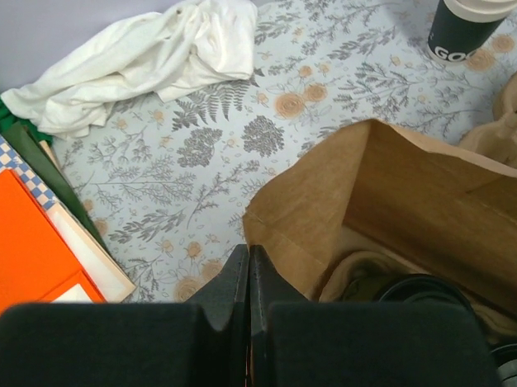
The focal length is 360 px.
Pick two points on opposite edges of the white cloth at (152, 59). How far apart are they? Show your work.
Real span ≈ 38.7 cm
Opposite edges: (10, 110), (254, 24)
Span in the image = sqrt((254 - 10)^2 + (110 - 24)^2) = 259 px
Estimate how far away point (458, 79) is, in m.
0.476
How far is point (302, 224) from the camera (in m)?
0.163
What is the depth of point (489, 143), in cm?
39.8
